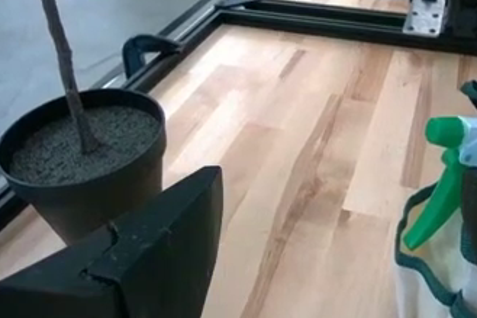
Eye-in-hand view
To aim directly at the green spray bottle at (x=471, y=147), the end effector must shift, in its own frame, down.
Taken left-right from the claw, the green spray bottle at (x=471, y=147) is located 7.2 centimeters right.
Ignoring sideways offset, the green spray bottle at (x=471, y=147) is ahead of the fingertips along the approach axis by 10.9 centimeters.
